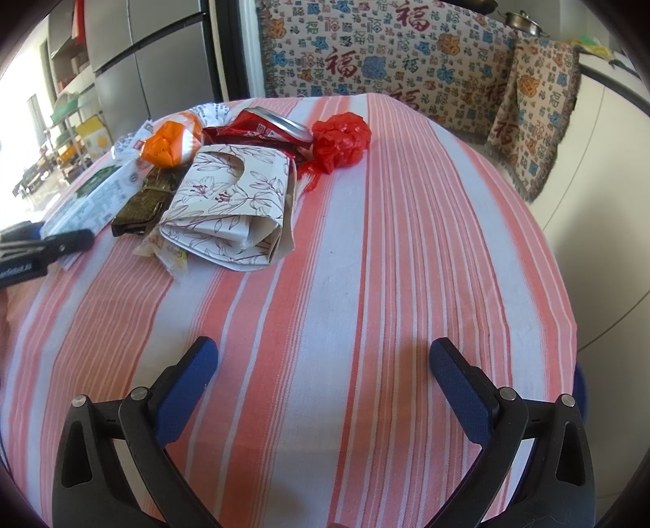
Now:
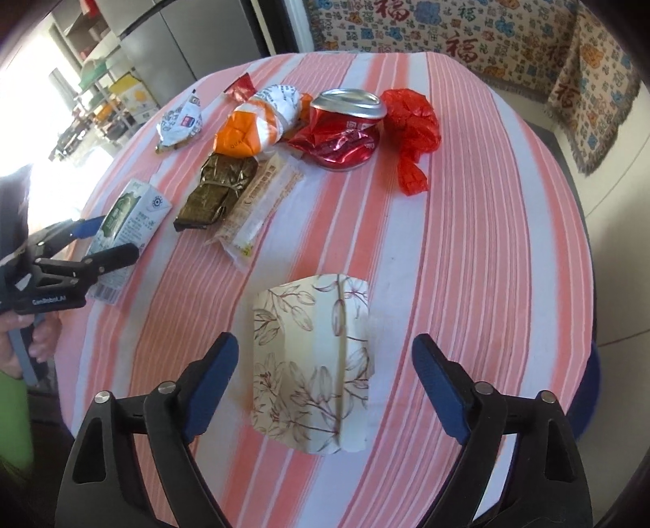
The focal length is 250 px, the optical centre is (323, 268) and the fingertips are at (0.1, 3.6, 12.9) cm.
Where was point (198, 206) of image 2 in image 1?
[137, 206]
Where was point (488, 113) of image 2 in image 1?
[424, 134]
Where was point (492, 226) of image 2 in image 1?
[438, 218]
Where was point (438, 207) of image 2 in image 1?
[378, 205]
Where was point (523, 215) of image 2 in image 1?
[469, 206]
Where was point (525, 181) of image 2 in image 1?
[466, 181]
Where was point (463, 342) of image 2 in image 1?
[427, 329]
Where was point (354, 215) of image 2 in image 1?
[289, 216]
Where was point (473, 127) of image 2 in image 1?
[409, 144]
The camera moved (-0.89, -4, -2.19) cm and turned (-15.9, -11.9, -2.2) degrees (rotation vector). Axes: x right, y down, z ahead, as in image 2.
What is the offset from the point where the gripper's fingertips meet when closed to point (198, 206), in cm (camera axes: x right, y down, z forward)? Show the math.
In image 1: (137, 206)
Lens distortion: too large to triangulate
Depth by eye ≈ 15.4 cm
Right of the camera ≈ -8.6 cm
Down from the camera ≈ -4.3 cm
Offset = (right, down, depth) - fingertips = (-8.6, -4.3, 15.4) - (0.1, 3.6, 12.9) = (-8.7, -7.9, 2.5) cm
Would closing now pinch that exact spot? no
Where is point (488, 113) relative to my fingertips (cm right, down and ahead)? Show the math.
In image 1: (424, 134)
Lens distortion: too large to triangulate
Depth by eye ≈ 18.1 cm
Right of the camera ≈ 17.3 cm
Down from the camera ≈ -16.2 cm
Offset = (right, down, depth) - fingertips = (17.3, -16.2, 18.1) - (0.1, 3.6, 12.9) = (17.2, -19.8, 5.2) cm
Would closing now pinch that exact spot? no
